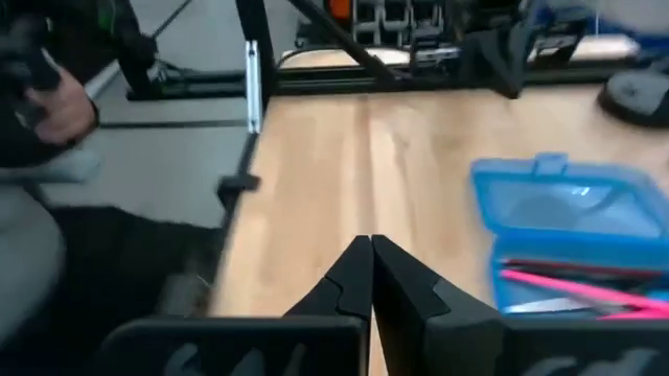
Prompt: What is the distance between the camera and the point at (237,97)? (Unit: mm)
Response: 610 millimeters from the camera.

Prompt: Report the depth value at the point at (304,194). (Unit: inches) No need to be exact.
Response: Looks like 18 inches.

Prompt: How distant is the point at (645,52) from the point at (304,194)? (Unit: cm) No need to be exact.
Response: Roughly 67 centimeters in a straight line.

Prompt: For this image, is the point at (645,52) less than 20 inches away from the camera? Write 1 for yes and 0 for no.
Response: 0

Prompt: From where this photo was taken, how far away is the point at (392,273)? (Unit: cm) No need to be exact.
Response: The camera is 8 centimeters from the point at (392,273).

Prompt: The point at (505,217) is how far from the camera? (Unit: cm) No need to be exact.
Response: Roughly 40 centimeters from the viewpoint.

